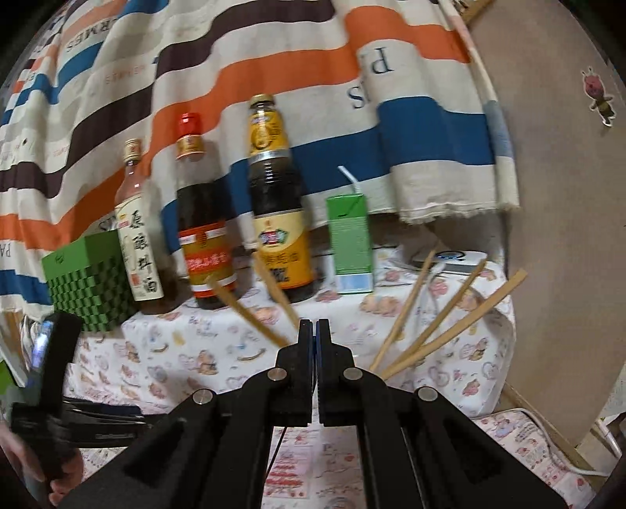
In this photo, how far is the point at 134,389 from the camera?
0.274 metres

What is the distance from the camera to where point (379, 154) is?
0.271m

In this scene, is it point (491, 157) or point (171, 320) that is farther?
point (171, 320)

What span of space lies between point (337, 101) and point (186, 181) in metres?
0.218

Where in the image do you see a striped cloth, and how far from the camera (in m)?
[313, 78], 0.247 m

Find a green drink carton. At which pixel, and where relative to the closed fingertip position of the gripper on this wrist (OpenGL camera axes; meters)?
[349, 243], offset (0.037, 0.058, -0.120)

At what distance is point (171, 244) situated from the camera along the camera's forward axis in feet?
0.977

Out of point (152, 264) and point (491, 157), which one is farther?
point (152, 264)

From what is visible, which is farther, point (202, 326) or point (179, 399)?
point (179, 399)

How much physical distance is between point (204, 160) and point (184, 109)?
0.110 m

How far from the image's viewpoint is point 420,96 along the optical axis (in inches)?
6.58

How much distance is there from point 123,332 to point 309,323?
0.307 metres

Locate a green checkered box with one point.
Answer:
(84,286)

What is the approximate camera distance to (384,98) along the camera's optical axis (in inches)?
7.15

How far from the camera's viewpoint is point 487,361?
268 mm

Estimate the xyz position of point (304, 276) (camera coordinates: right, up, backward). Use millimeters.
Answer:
(-10, -14, -263)

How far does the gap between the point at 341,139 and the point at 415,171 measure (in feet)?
0.419

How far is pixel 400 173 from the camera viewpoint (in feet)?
0.656

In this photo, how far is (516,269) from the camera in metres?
0.217

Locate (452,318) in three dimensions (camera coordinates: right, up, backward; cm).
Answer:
(16.3, -6.4, -24.4)

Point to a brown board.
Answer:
(567,196)
